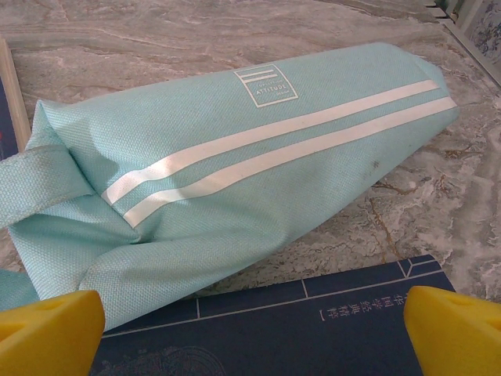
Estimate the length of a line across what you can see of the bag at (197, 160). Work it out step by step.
True span ≈ 22.5 cm
Endpoints: (14, 241), (424, 61)
Span in pixels = √((424 - 14)² + (241 - 61)²) = 448 px
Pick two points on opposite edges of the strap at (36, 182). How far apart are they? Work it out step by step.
True span ≈ 2.2 cm
Endpoints: (25, 151), (46, 207)
Span in pixels = √((46 - 25)² + (207 - 151)²) = 60 px
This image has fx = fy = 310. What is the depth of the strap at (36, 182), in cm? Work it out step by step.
Depth = focal length · true span / span in pixels = 310 · 2.2 / 60 = 11.4 cm
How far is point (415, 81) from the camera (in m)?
0.166
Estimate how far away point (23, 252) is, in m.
0.112
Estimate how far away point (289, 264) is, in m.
0.156
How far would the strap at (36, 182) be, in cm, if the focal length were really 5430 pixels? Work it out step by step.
Depth = focal length · true span / span in pixels = 5430 · 2.2 / 60 = 199.1 cm
